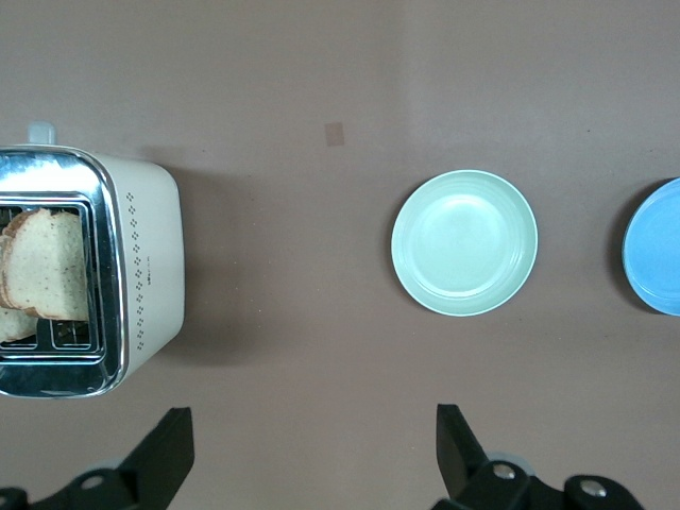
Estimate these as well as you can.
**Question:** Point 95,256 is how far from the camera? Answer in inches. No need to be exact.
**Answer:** Its depth is about 15 in.

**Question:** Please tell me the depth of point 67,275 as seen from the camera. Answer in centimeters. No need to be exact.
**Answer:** Maybe 40 cm.

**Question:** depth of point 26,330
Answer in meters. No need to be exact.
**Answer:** About 0.40 m.

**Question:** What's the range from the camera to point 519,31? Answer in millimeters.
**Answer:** It's about 538 mm away.

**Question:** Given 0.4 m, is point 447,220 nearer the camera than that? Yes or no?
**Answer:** no

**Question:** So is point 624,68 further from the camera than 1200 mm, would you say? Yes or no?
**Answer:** no

